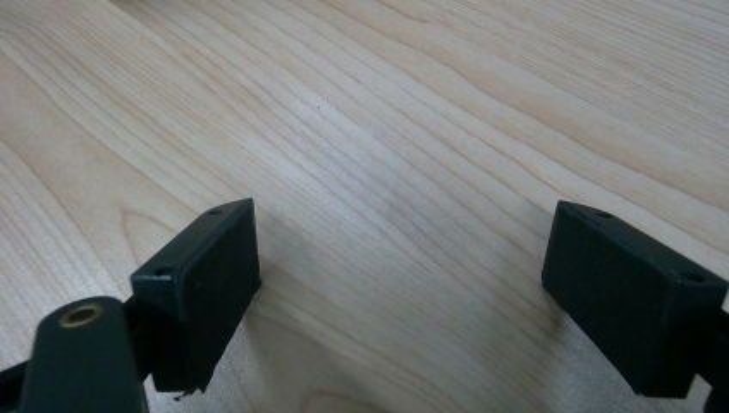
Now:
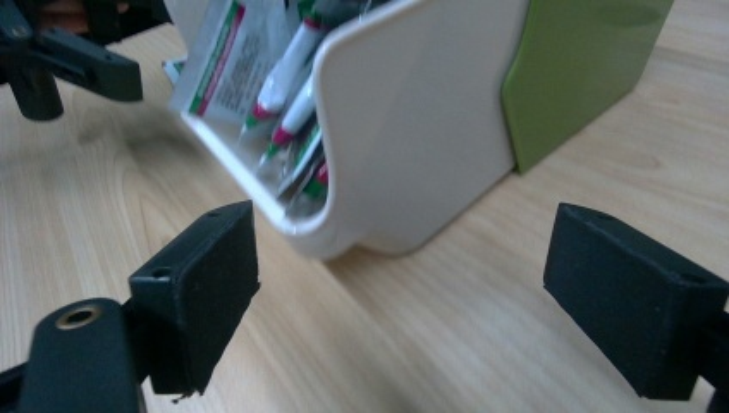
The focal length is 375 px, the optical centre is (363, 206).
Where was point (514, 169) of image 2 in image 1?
out of view
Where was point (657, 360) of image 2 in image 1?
on the gripper
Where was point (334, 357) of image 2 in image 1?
[97, 56]
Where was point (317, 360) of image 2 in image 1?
[77, 60]
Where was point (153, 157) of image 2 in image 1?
out of view
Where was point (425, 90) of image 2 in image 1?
out of view
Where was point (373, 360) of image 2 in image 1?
[139, 54]
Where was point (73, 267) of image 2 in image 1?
out of view
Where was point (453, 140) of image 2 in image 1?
out of view
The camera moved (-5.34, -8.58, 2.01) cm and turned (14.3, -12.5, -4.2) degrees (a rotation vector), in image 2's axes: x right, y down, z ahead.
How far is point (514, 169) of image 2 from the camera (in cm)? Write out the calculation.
In image 1: out of view, so can't triangulate
Depth ≈ 20.8 cm
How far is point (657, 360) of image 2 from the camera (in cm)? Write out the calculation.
In image 1: it moves with the camera, so can't triangulate
Depth ≈ 6.2 cm
